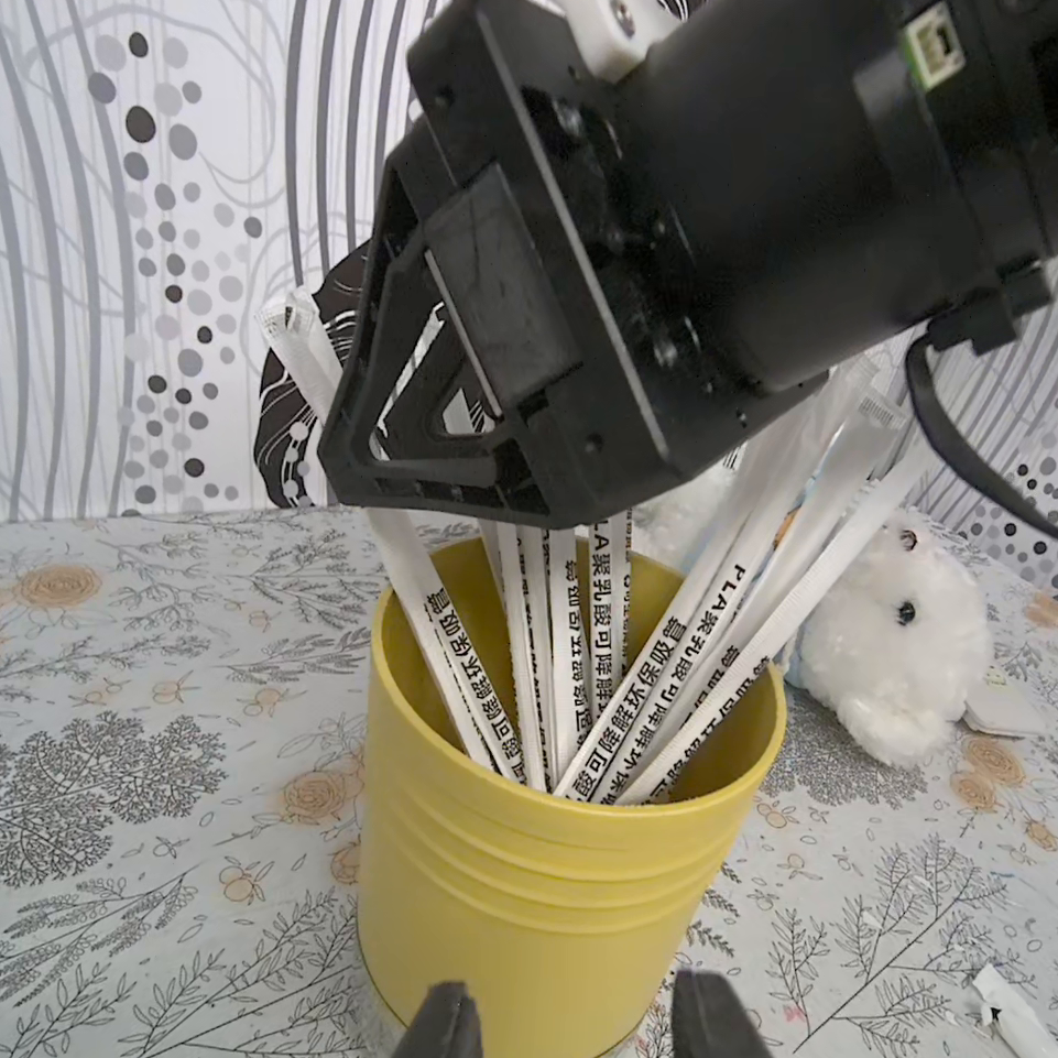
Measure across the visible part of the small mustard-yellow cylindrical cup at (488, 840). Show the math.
Physical span ≈ 9.1 cm
Opposite edges: (365, 815), (707, 886)
Span in pixels = √((707 - 365)² + (886 - 815)²) = 349 px
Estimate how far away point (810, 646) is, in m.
0.435
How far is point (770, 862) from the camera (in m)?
0.366
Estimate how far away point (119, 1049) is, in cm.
24.4
